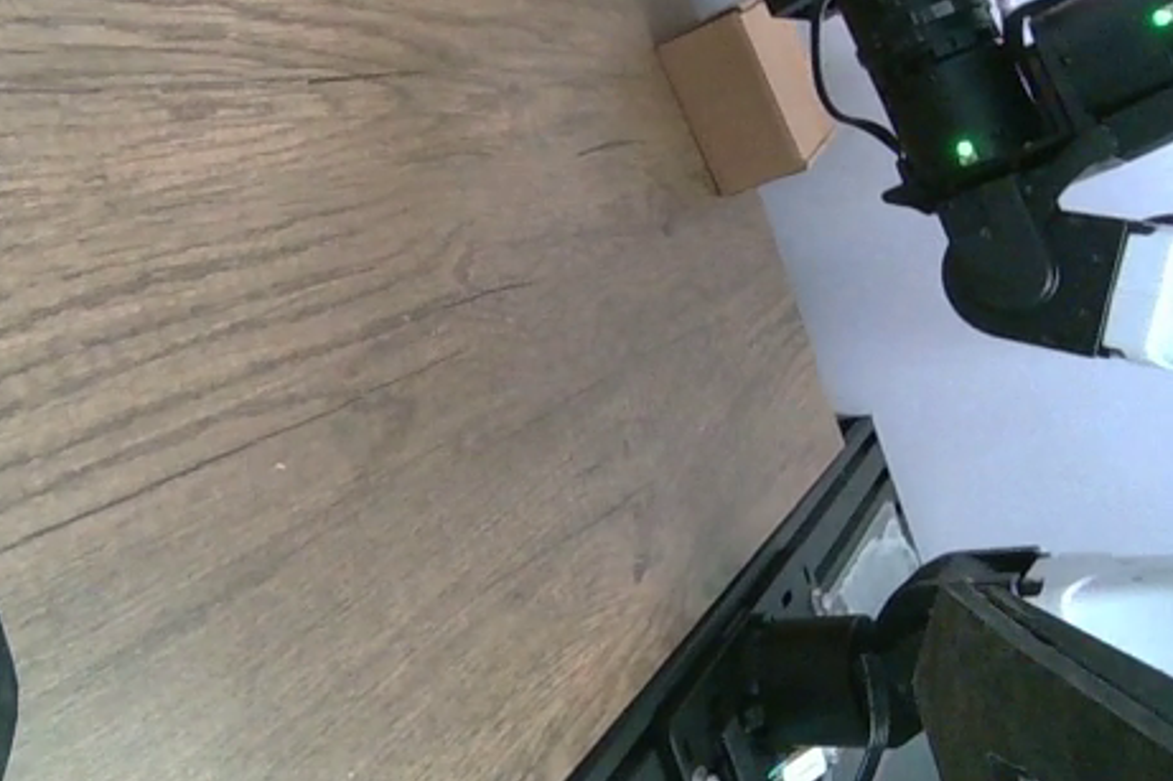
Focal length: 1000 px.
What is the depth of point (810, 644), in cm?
49.0
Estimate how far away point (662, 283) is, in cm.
57.8
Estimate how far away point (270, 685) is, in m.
0.310
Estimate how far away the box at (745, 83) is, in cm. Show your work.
Real size ≈ 10.9 cm
Edge pixels: (717, 16), (783, 173)
Apparent size = √((783 − 717)² + (173 − 16)²) = 170 px
Distance = focal length × real size ÷ apparent size = 1000 × 10.9 ÷ 170 = 64.1 cm
